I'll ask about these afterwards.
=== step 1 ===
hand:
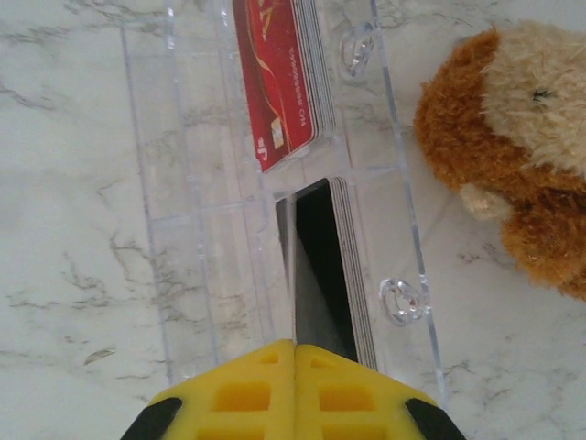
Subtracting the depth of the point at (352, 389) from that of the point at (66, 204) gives 0.120 metres.
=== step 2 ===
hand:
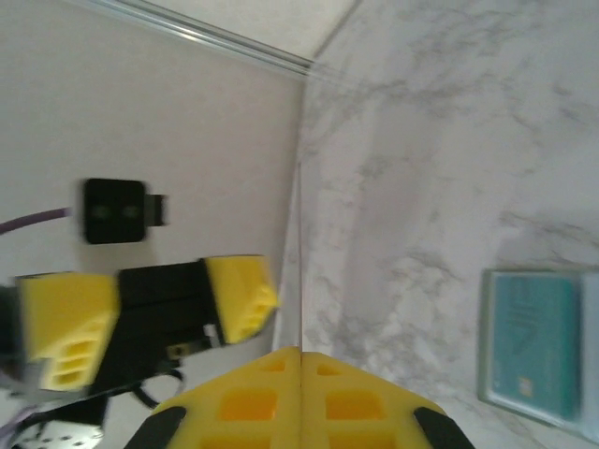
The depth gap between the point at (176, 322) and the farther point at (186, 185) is 0.548 metres.
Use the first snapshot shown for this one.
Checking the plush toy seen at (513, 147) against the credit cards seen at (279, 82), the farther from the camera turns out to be the plush toy.
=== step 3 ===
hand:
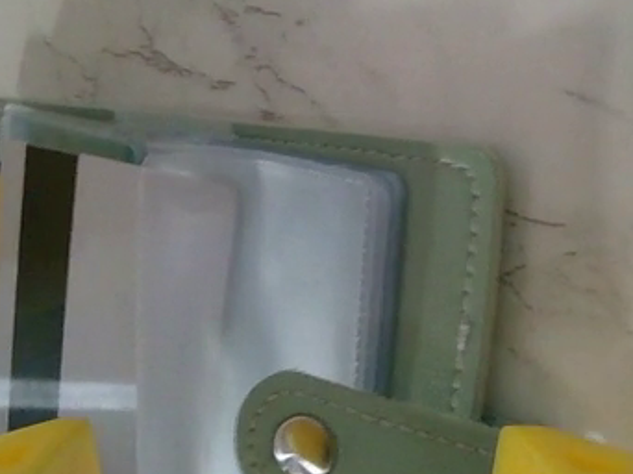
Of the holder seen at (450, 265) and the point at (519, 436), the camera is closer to the point at (519, 436).
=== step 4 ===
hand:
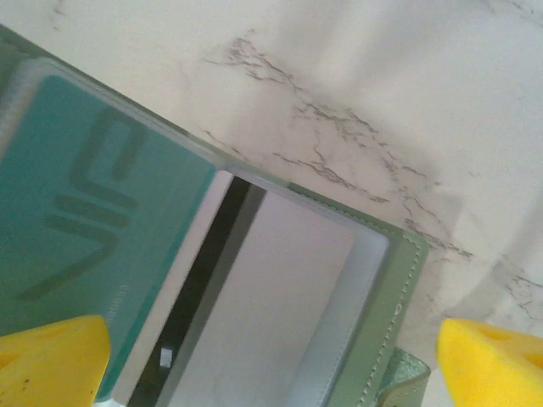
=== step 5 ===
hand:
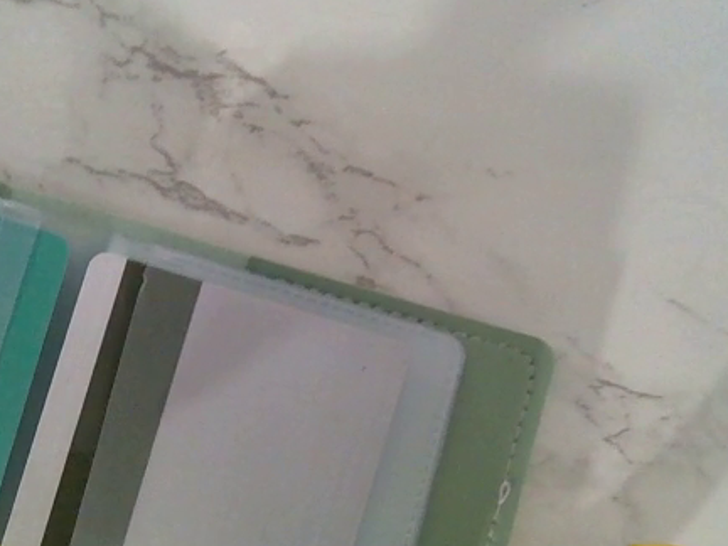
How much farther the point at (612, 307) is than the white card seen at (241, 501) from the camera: 0.023 metres.
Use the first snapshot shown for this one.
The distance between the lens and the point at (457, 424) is 0.224 metres.
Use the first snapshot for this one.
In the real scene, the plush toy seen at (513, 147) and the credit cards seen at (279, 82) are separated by 0.114 metres, point to point.
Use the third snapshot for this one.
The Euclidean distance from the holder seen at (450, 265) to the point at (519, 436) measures 0.033 metres.
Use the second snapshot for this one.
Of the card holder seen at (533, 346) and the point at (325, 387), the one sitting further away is the card holder seen at (533, 346).
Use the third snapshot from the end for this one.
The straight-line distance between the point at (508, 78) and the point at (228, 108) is 0.061 metres.
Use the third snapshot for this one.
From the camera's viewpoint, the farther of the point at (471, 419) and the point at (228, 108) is the point at (228, 108).
